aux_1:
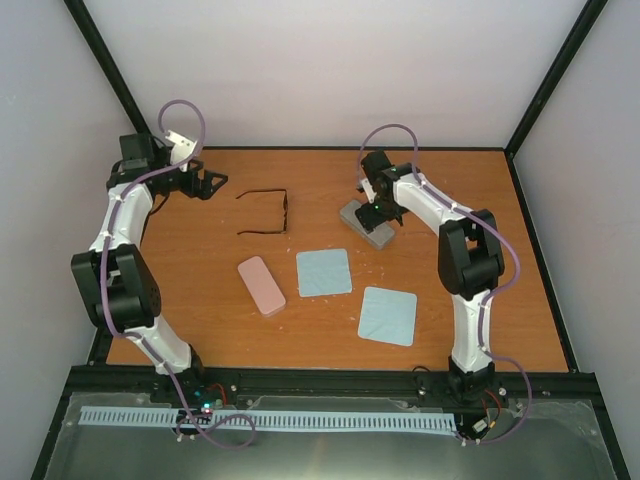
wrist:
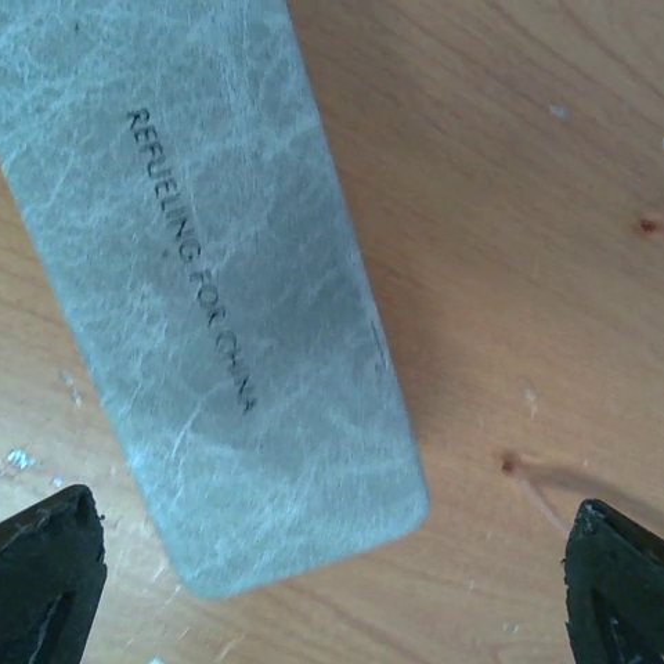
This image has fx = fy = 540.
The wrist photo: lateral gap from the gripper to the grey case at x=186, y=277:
left by 3.2 centimetres
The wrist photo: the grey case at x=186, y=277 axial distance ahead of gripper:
3.5 centimetres
